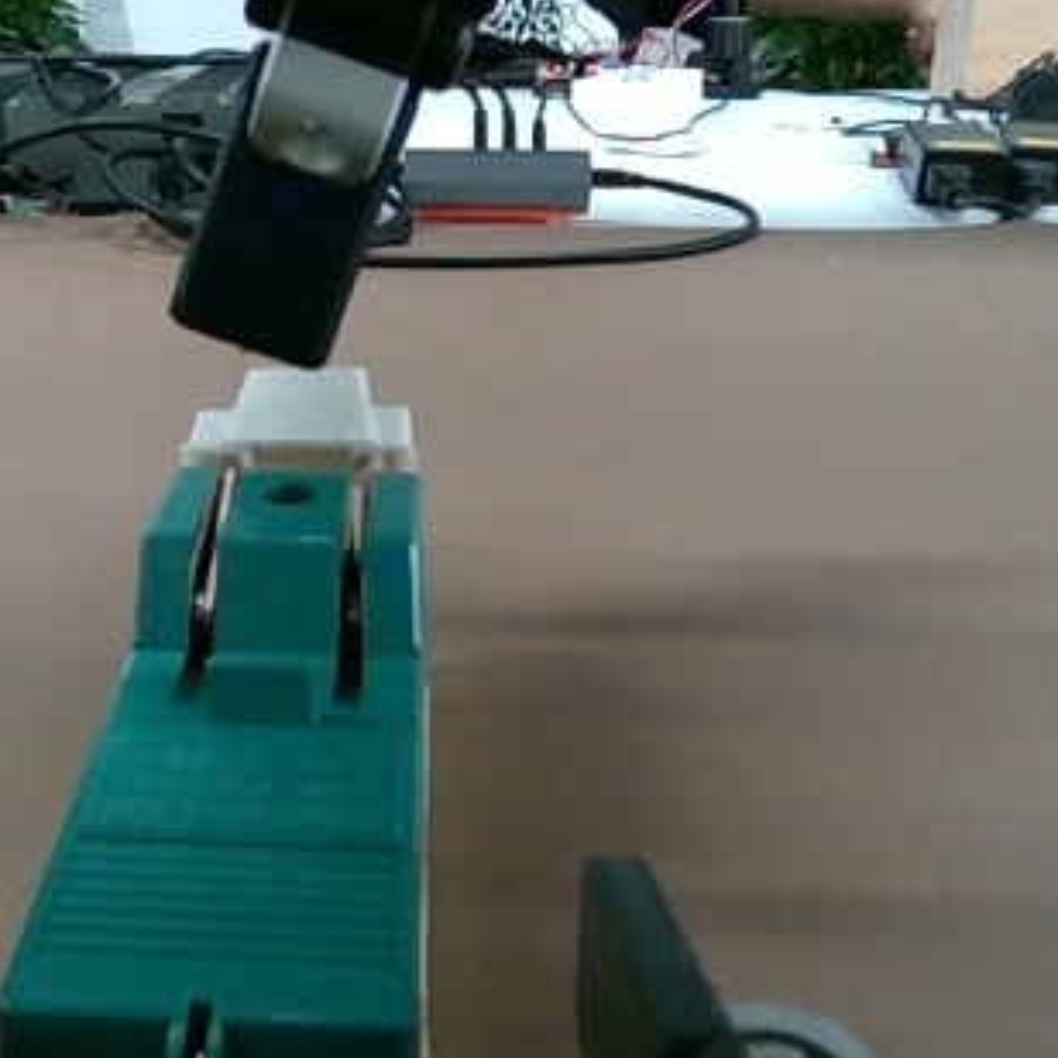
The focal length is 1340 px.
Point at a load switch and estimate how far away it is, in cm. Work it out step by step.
Pixel: (231, 802)
Endpoints: (73, 796), (427, 796)
Size in pixels = 427 - 73 = 354 px
Actual size ≈ 4.4 cm
Distance = focal length × actual size / size in pixels = 1340 × 4.4 / 354 = 16.7 cm
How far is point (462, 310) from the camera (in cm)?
49.3
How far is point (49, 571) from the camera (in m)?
0.293
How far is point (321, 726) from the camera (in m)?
0.179
